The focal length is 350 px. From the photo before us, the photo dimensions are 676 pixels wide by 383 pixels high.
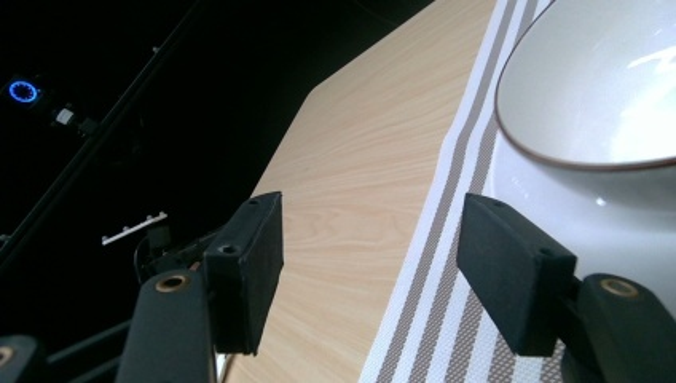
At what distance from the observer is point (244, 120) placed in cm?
131.8

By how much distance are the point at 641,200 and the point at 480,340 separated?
106mm

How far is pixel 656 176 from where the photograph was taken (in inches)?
3.36

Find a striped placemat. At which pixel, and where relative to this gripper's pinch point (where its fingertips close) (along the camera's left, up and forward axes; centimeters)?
(447,240), offset (-6.4, -2.6, 11.6)

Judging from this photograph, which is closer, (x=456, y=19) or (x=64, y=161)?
(x=456, y=19)

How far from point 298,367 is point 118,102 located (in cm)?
109.8

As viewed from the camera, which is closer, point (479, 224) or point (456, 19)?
point (479, 224)

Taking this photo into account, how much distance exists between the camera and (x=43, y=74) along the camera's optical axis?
987 mm

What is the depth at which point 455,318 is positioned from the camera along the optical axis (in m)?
0.194

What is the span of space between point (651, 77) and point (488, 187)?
0.103m

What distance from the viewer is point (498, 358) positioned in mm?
164

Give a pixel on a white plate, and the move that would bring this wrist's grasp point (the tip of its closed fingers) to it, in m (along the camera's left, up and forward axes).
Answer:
[630, 224], offset (-0.112, -0.007, 0.030)

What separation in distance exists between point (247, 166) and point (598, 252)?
4.144 ft

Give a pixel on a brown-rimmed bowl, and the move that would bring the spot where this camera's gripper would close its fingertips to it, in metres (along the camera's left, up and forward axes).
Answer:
[606,88], offset (-0.102, 0.049, 0.029)

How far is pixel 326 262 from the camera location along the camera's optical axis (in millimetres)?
334

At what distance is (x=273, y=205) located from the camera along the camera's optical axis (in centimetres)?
9.5

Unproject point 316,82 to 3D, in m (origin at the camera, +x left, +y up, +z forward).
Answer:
(0.089, 0.461, 1.465)

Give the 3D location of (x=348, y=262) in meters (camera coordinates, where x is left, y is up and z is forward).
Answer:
(-0.010, -0.063, 0.305)

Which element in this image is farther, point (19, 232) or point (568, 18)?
point (19, 232)

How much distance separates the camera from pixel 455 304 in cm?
19.8
